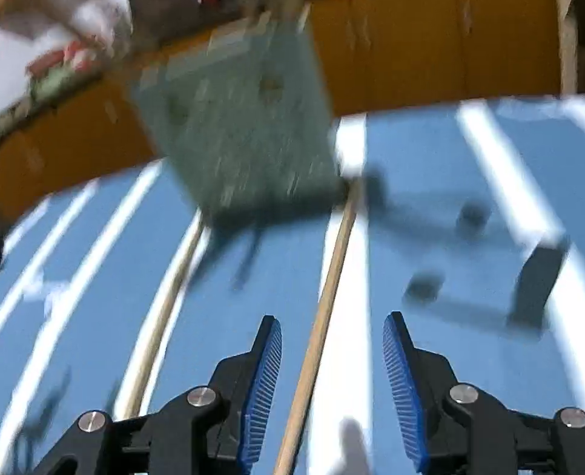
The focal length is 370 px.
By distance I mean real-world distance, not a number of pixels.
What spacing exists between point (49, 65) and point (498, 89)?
233.2 centimetres

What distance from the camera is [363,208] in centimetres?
27.7

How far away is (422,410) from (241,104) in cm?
20.9

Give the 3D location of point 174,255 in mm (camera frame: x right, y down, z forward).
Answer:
(-101, 16, 308)

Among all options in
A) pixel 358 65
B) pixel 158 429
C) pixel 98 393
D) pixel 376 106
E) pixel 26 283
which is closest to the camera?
pixel 158 429

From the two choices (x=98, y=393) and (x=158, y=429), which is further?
(x=98, y=393)

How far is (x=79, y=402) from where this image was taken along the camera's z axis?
0.213 meters

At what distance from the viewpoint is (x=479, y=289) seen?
0.625 feet

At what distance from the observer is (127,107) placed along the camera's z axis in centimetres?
150.7

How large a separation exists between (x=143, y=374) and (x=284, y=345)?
0.323ft

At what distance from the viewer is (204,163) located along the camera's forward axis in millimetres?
264

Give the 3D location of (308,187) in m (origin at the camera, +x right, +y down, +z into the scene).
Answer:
(0.012, -0.036, 0.273)

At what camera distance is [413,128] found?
34.9 centimetres

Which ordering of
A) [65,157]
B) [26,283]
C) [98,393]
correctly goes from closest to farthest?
[98,393] < [26,283] < [65,157]

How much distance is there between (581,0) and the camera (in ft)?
2.656

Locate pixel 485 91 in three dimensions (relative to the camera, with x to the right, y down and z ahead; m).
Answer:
(0.734, -0.571, 1.227)

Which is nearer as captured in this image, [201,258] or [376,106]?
[201,258]

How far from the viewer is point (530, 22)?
3.235ft

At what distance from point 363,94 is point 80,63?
164.6cm

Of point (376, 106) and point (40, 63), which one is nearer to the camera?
point (376, 106)

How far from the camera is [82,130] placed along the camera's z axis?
1616 millimetres

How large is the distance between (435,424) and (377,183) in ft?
0.813

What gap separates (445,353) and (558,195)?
6.14 inches
